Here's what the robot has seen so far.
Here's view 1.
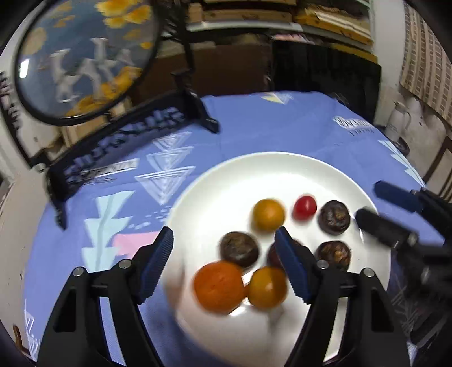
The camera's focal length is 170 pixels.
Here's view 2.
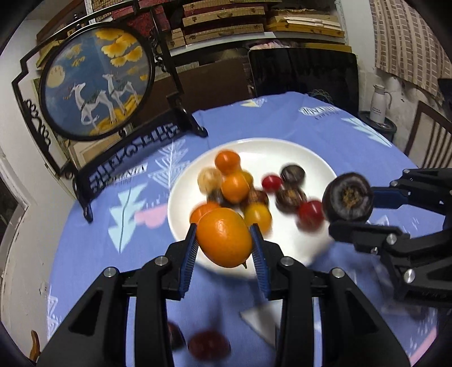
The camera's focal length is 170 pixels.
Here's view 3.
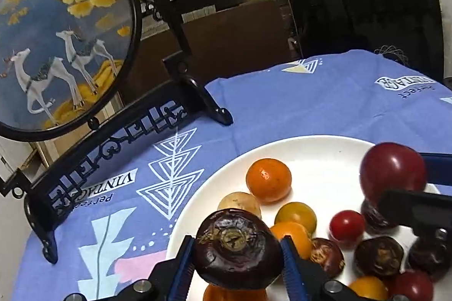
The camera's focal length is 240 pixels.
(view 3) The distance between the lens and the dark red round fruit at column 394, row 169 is 4 in.
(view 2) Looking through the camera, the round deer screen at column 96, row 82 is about 10 in away.
